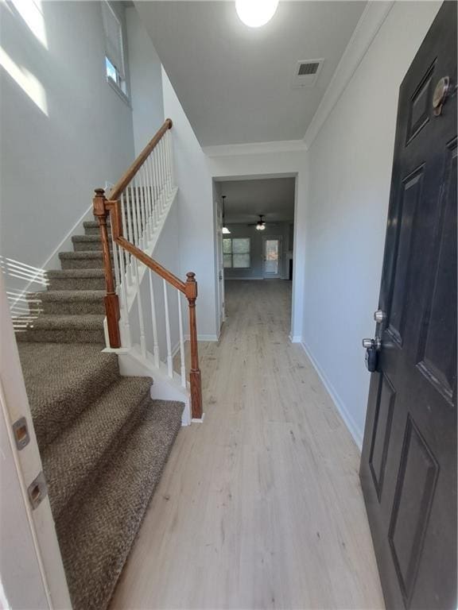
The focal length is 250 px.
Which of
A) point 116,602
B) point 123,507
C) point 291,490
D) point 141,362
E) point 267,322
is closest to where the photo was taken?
point 116,602

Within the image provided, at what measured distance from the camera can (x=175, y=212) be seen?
135 inches

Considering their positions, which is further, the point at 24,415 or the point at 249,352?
the point at 249,352

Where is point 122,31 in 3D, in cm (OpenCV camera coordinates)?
(-181, -467, 432)

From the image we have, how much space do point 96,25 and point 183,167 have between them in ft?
7.62

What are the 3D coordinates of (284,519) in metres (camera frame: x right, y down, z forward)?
(0.28, 1.07, 1.27)

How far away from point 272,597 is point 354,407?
1163mm

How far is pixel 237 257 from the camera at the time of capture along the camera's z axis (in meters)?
11.1

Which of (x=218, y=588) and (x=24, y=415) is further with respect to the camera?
(x=218, y=588)

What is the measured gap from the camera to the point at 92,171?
341 centimetres

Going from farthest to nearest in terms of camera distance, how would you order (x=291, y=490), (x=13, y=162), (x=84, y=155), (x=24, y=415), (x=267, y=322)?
(x=267, y=322), (x=84, y=155), (x=13, y=162), (x=291, y=490), (x=24, y=415)

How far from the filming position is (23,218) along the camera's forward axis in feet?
7.68

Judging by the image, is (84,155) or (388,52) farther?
(84,155)

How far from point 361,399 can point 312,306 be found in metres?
1.46

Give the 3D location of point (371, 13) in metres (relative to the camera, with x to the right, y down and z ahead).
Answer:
(0.80, -1.63, 1.41)

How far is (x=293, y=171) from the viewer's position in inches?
127

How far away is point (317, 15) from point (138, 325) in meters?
2.37

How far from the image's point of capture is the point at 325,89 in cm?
212

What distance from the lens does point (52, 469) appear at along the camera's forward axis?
1.10 meters

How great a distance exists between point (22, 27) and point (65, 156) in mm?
1010

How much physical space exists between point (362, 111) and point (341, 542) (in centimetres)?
246

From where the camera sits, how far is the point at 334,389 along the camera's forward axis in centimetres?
220

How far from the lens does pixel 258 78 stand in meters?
1.98
